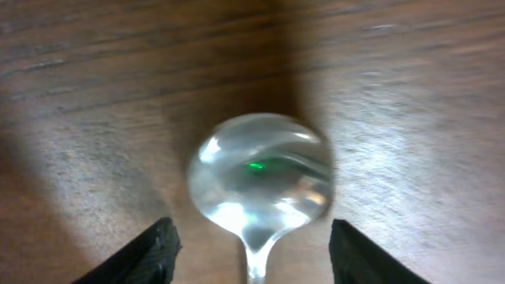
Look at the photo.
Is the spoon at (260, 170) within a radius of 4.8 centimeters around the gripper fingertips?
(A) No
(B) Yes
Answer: B
